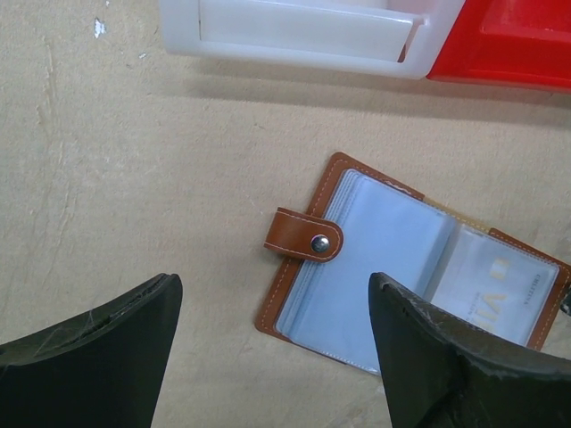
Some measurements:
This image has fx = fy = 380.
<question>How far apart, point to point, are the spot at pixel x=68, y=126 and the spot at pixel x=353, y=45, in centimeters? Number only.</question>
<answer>13.9</answer>
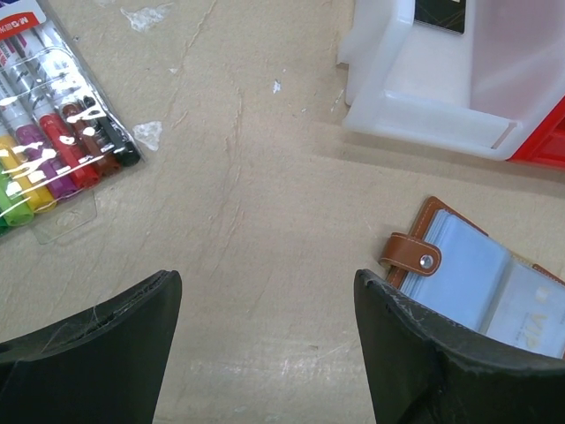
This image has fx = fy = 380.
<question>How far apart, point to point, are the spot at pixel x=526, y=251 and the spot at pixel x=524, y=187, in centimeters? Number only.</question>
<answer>5.0</answer>
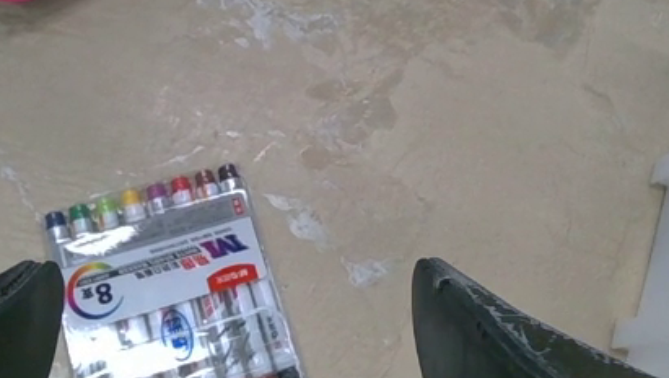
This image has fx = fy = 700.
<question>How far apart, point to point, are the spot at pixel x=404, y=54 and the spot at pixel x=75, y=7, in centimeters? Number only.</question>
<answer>18.0</answer>
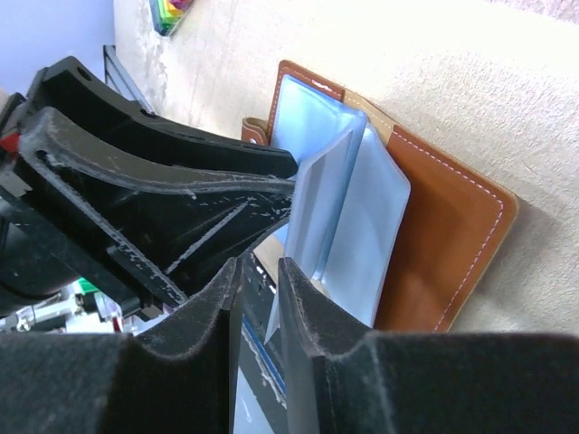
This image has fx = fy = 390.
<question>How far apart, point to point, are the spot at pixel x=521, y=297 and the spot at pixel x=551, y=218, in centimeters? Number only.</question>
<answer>2.9</answer>
